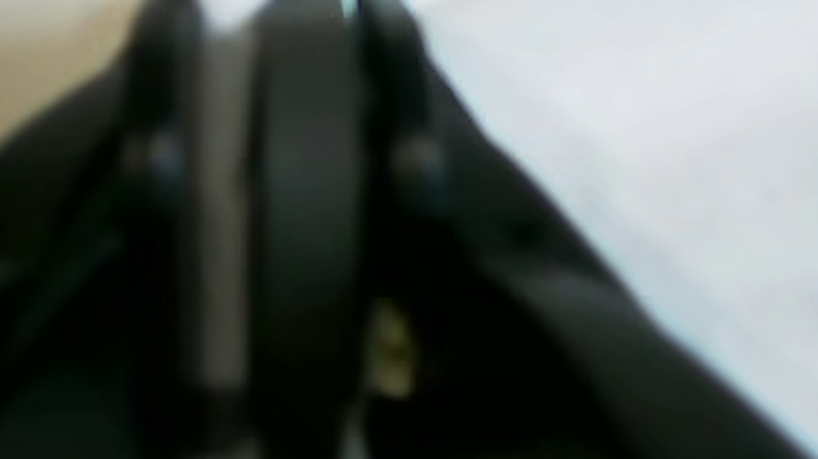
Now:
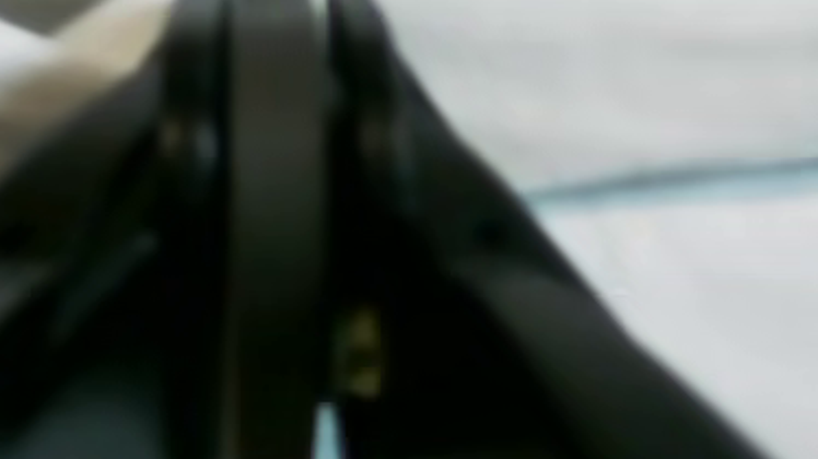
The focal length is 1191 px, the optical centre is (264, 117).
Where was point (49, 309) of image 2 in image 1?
on the gripper
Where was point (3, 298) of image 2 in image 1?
on the gripper
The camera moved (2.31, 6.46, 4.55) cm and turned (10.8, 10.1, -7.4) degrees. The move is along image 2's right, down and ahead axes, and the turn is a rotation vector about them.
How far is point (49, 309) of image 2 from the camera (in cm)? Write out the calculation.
Same point in image 1: it moves with the camera, so can't triangulate
Depth by eye: about 8.1 cm
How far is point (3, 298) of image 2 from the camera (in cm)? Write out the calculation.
Same point in image 1: it moves with the camera, so can't triangulate
Depth by eye: about 8.1 cm
